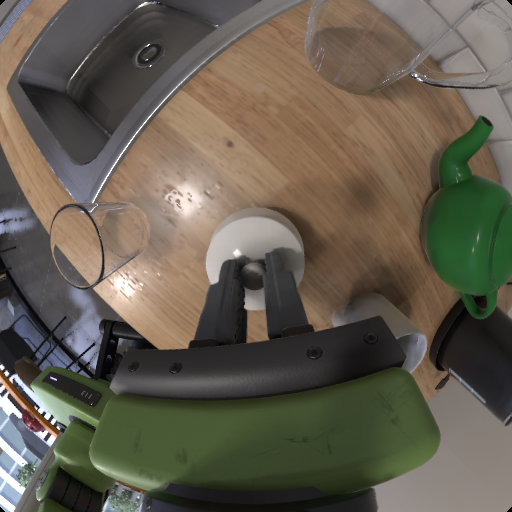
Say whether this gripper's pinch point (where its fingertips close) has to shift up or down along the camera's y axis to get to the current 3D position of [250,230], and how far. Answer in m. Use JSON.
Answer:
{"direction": "up", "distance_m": 0.030}

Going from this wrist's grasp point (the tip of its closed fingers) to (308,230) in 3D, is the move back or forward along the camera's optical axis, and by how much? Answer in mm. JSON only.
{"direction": "forward", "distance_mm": 75}

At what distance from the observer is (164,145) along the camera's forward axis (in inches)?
8.03

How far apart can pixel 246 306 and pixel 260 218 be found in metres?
0.07

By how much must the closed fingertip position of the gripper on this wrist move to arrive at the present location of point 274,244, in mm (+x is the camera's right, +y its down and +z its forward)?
(15, -20, 3)

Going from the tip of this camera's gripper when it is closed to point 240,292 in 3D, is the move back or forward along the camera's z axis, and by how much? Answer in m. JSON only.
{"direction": "back", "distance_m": 0.018}

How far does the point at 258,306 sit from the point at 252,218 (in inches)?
2.82

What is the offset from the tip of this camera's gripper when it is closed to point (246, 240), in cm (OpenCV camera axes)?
(-0.6, -2.3, 0.3)

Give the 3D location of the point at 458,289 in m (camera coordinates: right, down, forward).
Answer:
(0.226, 0.037, 0.163)

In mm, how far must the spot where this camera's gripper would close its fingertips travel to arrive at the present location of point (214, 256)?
34

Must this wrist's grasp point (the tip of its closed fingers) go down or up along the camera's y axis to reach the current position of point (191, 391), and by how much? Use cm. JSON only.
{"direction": "down", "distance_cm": 2.6}

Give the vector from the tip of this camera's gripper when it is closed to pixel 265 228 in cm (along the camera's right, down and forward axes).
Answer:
(0.8, -3.2, 0.3)

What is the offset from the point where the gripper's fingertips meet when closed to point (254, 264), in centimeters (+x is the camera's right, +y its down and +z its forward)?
(0.0, -0.6, -1.0)

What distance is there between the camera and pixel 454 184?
0.15 meters

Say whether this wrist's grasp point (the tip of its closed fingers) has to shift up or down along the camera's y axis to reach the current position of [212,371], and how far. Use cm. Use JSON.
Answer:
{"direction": "down", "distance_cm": 2.2}

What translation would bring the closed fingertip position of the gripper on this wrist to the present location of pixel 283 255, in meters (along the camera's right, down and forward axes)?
(0.021, -0.012, 0.005)

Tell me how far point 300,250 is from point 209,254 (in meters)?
0.07

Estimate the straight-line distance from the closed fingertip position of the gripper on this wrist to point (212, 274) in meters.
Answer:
0.04

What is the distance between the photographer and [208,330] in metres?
0.09

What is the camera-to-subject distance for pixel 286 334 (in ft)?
0.25
